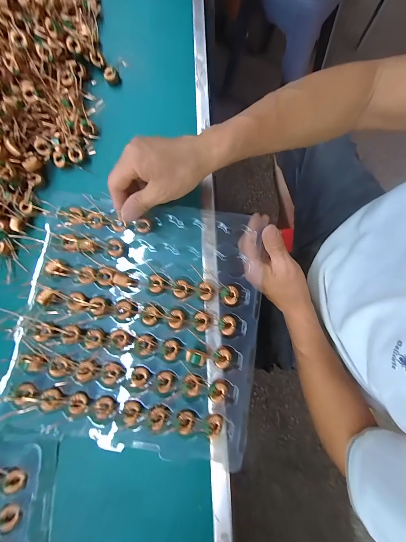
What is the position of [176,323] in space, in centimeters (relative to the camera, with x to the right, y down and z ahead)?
(-3.0, 6.2, 28.0)

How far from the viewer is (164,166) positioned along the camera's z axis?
24.2 centimetres

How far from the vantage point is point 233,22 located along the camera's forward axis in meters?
0.953

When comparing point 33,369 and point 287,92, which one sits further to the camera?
point 33,369

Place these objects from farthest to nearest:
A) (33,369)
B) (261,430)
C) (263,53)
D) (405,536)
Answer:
(263,53)
(261,430)
(33,369)
(405,536)

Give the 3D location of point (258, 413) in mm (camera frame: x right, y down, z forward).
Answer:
(233, 577, 935)

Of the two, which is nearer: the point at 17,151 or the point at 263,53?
the point at 17,151

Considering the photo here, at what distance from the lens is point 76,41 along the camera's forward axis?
13.11 inches

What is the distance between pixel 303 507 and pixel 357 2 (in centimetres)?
231.5

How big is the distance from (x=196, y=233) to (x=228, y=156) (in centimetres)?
10.4

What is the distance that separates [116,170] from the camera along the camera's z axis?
0.814 feet

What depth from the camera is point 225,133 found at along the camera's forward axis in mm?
242

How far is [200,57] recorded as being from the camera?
343 millimetres

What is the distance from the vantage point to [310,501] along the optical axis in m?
0.980

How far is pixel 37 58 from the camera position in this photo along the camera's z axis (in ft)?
1.036

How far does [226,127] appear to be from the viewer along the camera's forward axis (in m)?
0.246

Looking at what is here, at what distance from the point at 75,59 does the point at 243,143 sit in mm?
302

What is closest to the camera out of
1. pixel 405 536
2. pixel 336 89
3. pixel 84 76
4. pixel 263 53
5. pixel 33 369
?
pixel 405 536

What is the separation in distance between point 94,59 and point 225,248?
0.352m

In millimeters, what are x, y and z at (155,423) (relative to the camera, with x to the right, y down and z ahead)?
(-51, 169, 266)

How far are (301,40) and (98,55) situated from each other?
855 millimetres

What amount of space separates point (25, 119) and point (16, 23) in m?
0.126
